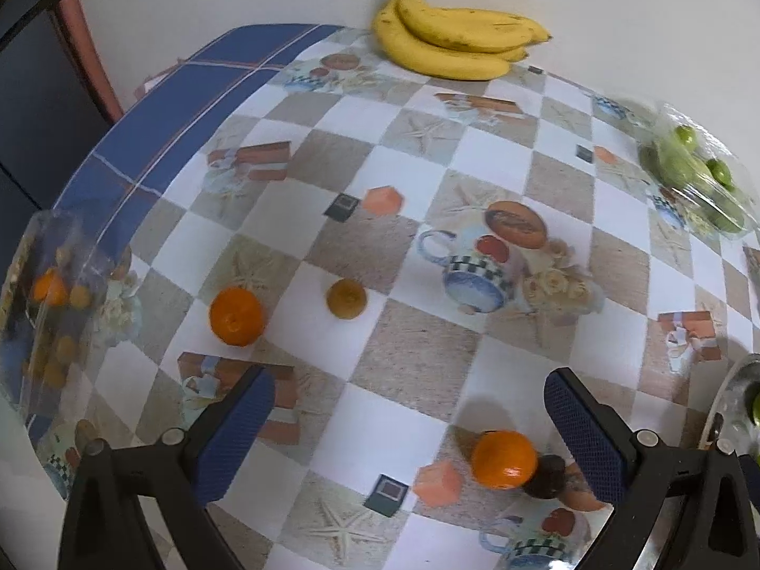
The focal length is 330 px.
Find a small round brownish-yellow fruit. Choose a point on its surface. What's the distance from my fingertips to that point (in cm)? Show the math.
Where the fingertips would meet: pixel (406, 357), depth: about 13.1 cm
Small round brownish-yellow fruit: pixel (346, 300), depth: about 19.2 cm
Forward = object depth - fingertip depth = 19.2 - 13.1 = 6.1 cm
Right of the fingertips: about -3.6 cm
Down from the fingertips: about -1.8 cm
Straight-line distance = sqrt(forward^2 + right^2 + down^2) = sqrt(6.1^2 + (-3.6)^2 + (-1.8)^2) = 7.3 cm
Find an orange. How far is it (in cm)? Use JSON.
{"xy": [505, 459], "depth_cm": 14.5}
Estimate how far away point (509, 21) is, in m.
0.289
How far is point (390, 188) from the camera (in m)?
0.252
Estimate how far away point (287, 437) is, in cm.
17.2
